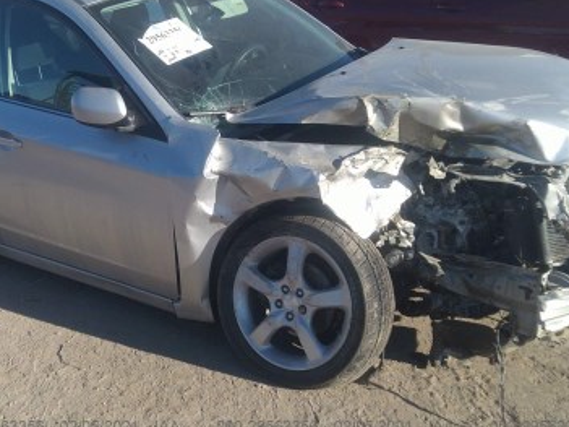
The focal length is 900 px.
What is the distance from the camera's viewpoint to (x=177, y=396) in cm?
370

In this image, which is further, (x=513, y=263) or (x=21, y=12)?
(x=21, y=12)

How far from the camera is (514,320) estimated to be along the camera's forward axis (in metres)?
3.55

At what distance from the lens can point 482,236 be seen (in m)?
3.72

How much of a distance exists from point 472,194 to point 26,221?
6.98ft

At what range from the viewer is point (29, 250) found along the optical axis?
4.44 metres

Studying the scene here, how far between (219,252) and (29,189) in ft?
3.52

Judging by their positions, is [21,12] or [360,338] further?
[21,12]

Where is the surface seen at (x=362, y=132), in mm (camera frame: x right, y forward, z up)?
(322, 3790, 338)

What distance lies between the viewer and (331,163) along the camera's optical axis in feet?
11.7

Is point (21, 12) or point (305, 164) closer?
point (305, 164)

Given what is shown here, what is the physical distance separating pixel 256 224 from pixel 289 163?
11.8 inches

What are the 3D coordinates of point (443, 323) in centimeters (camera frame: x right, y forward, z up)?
(67, 386, -47)

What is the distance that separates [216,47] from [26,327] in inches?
64.5

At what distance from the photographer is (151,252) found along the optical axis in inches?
154

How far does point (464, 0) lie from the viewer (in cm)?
722

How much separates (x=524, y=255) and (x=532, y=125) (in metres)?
0.51

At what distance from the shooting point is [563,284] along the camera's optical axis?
357 cm

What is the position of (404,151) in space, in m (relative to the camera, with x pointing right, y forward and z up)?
(0.49, 3.71, 0.25)

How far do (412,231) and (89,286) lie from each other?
1.87m

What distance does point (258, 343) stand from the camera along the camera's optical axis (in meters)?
3.76
